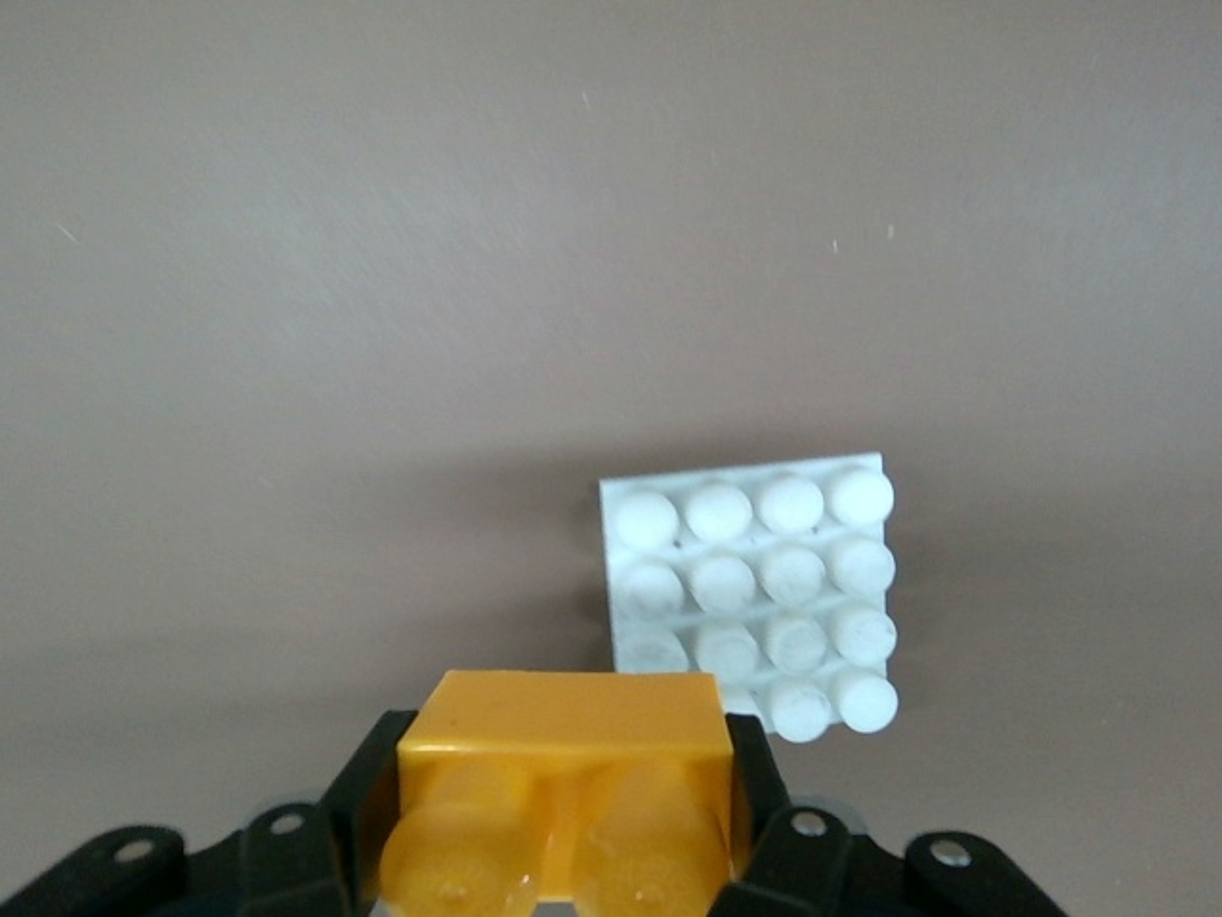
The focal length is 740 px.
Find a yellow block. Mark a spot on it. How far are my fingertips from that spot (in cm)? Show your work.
Where the fingertips would meet: at (570, 746), depth ≈ 16.4 cm
Yellow block: at (575, 788), depth ≈ 13.3 cm
Forward = object depth - fingertip depth = 13.3 - 16.4 = -3.1 cm
Right of the fingertips ≈ 0.3 cm
Down from the fingertips ≈ -0.4 cm
Total distance = √(forward² + right² + down²) = √((-3.1)² + 0.3² + (-0.4)²) = 3.1 cm
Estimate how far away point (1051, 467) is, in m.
0.353
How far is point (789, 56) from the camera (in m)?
0.311
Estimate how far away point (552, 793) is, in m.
0.133
